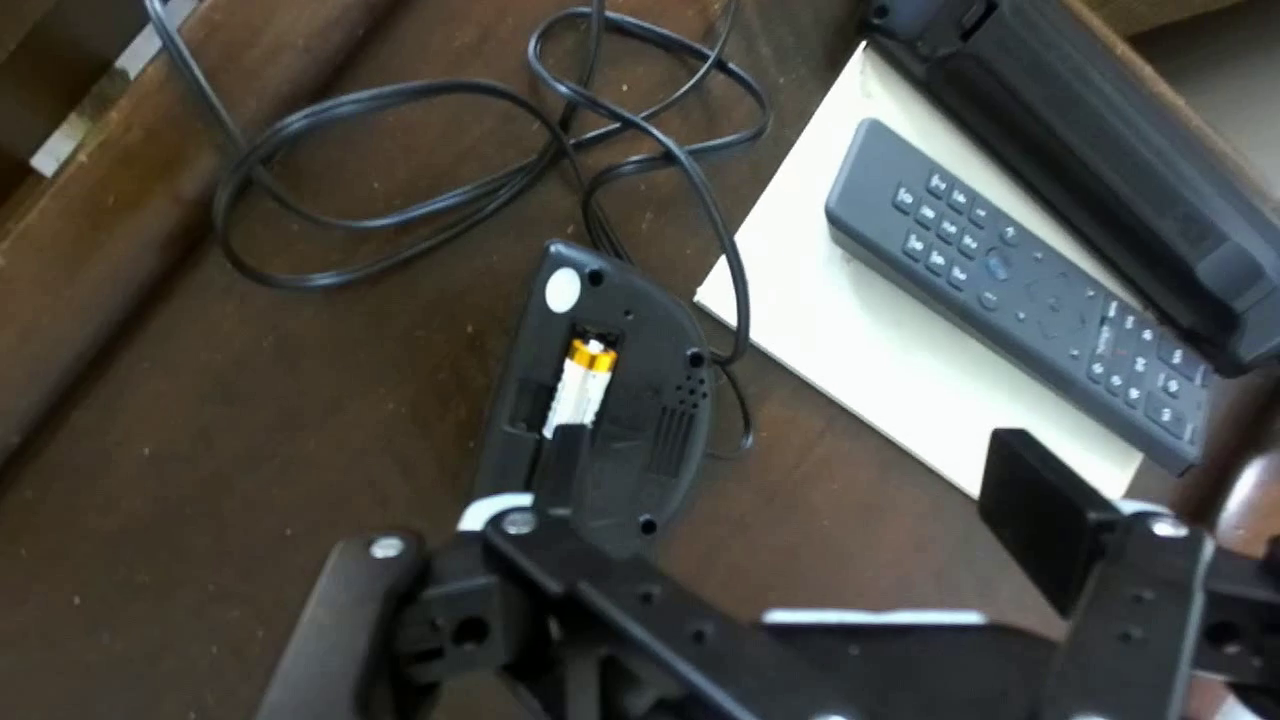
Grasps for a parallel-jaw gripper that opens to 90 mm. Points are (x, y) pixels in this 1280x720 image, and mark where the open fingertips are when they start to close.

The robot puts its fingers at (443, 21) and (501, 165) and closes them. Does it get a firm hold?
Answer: Yes

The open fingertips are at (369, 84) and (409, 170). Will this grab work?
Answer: Yes

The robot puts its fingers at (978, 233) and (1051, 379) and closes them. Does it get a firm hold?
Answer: No

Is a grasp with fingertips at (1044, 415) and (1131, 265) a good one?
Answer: No

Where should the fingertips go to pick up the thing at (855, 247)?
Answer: [[964, 380], [1055, 229]]

